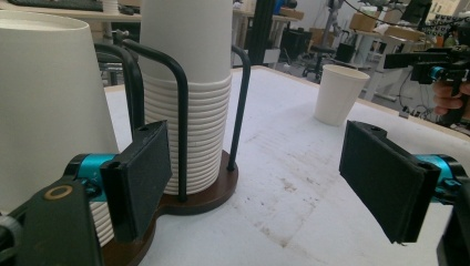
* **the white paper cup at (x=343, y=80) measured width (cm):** 5.8
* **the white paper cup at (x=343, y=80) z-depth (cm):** 37.8
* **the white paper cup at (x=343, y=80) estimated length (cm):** 10.1
